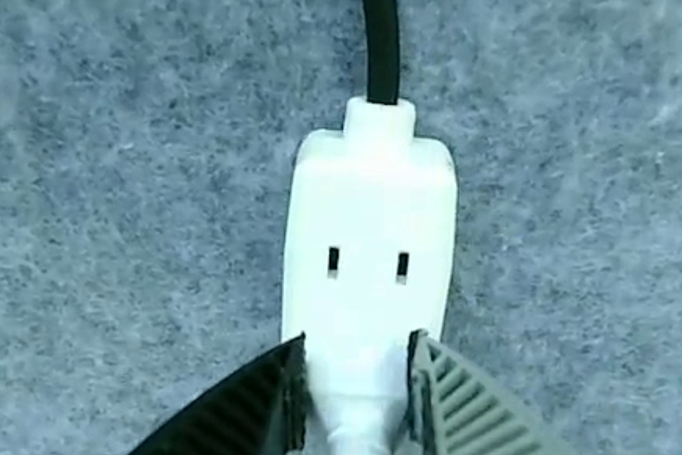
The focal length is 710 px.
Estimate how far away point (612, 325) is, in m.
0.14
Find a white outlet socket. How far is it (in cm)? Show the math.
Location: (372, 220)
Edge pixels: (283, 305), (444, 314)
Size in pixels = sqrt((444 - 283)^2 + (314 - 305)^2) = 161 px
True size: about 3.0 cm
Distance = focal length * true size / size in pixels = 710 * 3.0 / 161 = 13.2 cm
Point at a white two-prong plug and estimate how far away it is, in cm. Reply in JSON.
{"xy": [359, 433], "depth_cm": 12.3}
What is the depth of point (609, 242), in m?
0.13
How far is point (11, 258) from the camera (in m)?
0.14
